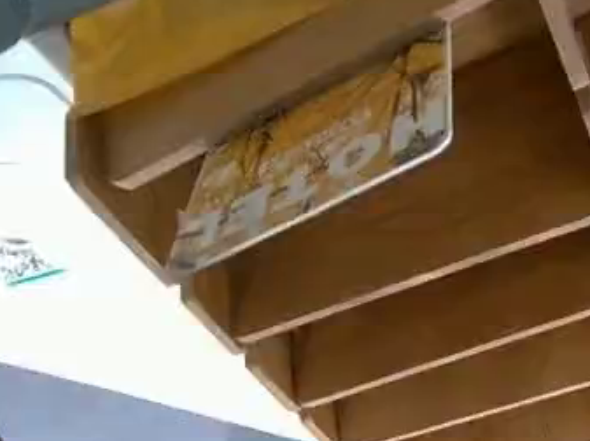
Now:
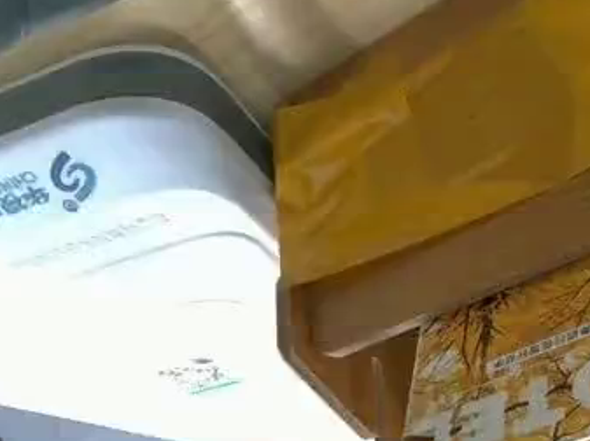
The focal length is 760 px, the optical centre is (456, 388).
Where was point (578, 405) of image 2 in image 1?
[329, 177]
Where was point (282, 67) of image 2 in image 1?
out of view
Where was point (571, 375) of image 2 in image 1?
[328, 159]
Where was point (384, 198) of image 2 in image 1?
[173, 29]
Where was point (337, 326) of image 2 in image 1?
[126, 157]
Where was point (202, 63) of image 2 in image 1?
out of view
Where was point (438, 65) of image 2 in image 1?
out of view
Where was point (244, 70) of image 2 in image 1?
out of view
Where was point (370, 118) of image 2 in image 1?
out of view
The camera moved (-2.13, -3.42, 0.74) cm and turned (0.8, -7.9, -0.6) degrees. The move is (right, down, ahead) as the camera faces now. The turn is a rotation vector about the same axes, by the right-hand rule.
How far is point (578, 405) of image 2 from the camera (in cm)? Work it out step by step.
Match in image 1: (329, 177)
Lens distortion: small
Corrected for the turn = (329, 177) rotated by (-0.8, 7.9, 0.6) degrees = (437, 190)
Parallax in y = 190 - 405 = -215 px
Pixels from centre = 190 - 388 = -198 px
Depth = (focal length · move down - pixels from centre · move ahead) / parallax = (760 · (-3.42) - (-198) · 0.74) / (-215) = (-2599.2 - (-146.52)) / (-215) = -2452.68 / (-215) = 11.4 cm
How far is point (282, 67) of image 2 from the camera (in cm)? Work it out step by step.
Match in image 1: out of view, so can't triangulate
Depth by eye ≈ 17.4 cm
